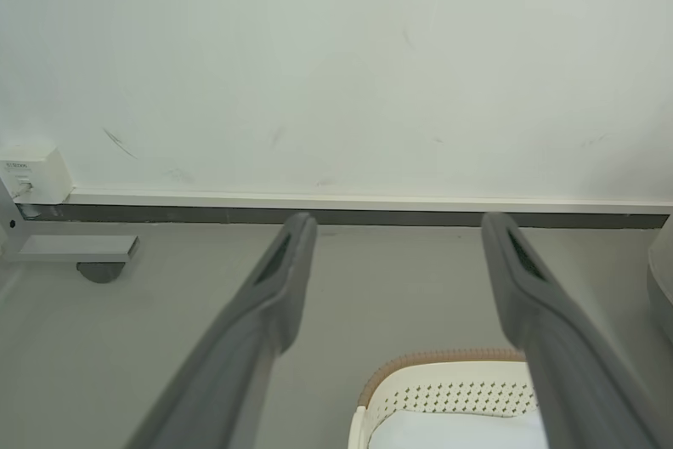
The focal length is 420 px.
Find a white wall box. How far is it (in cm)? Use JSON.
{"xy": [33, 175], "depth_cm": 66.9}
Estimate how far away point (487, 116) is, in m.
0.721
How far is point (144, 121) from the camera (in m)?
0.679
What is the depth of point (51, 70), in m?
0.617
